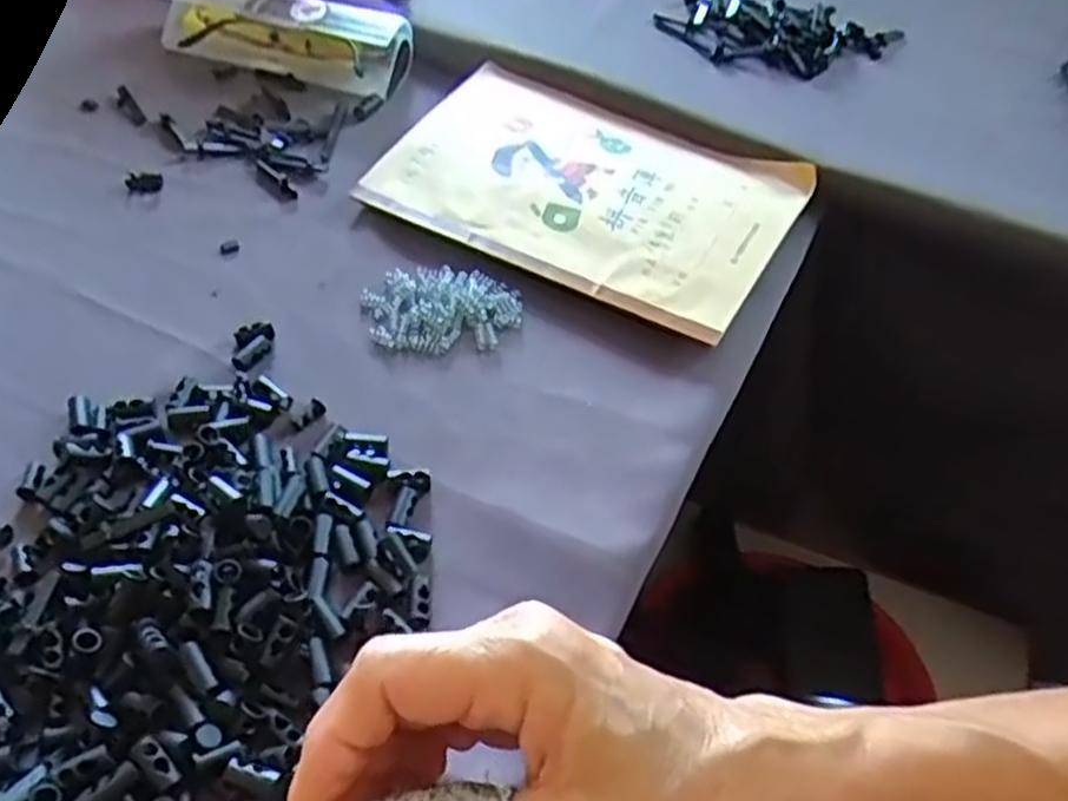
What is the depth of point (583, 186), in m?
0.462
